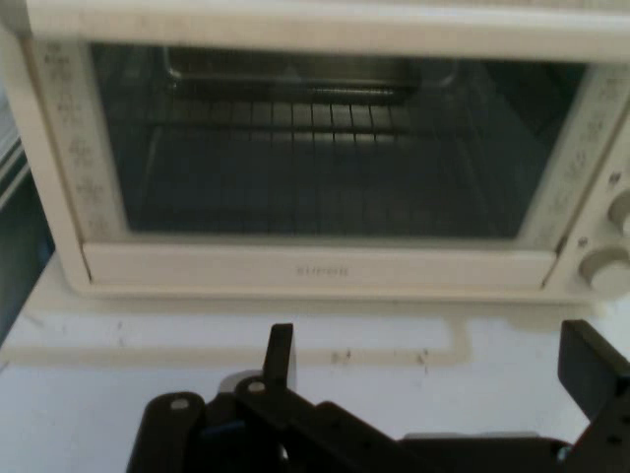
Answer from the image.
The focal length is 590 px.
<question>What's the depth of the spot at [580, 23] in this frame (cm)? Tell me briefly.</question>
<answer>Close to 33.3 centimeters.</answer>
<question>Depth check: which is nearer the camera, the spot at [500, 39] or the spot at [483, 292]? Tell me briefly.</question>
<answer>the spot at [500, 39]</answer>
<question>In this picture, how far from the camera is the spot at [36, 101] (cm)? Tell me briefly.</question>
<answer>The depth is 38.3 centimeters.</answer>
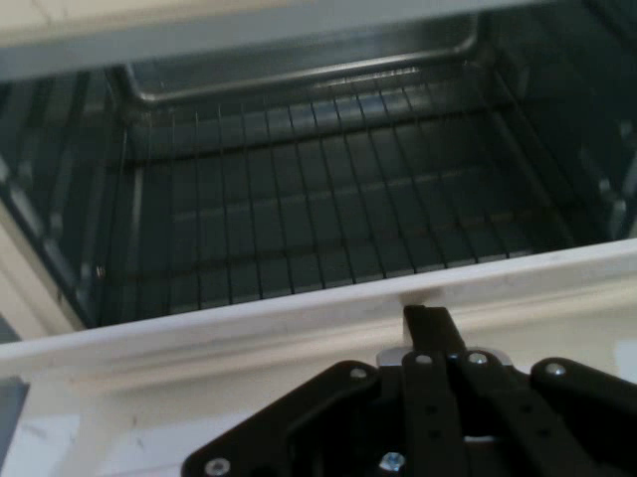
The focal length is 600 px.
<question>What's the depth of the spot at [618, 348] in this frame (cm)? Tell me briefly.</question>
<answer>Close to 43.4 centimeters.</answer>
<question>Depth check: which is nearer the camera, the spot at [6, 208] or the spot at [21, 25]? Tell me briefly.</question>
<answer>the spot at [21, 25]</answer>
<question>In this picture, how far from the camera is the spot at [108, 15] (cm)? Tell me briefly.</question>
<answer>The depth is 23.2 centimeters.</answer>
